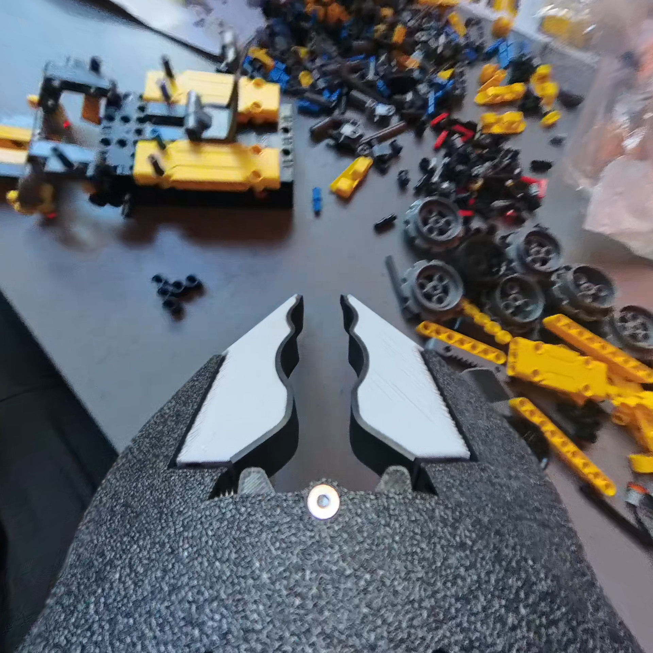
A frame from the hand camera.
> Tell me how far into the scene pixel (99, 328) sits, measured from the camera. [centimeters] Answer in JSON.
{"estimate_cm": 15.2}
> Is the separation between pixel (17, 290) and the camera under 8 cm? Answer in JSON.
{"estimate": false}
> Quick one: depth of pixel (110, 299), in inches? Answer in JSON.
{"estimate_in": 6.1}
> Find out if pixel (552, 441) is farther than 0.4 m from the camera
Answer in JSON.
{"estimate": false}
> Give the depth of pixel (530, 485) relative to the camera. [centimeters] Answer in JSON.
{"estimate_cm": 5.8}
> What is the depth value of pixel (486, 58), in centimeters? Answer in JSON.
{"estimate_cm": 23.2}
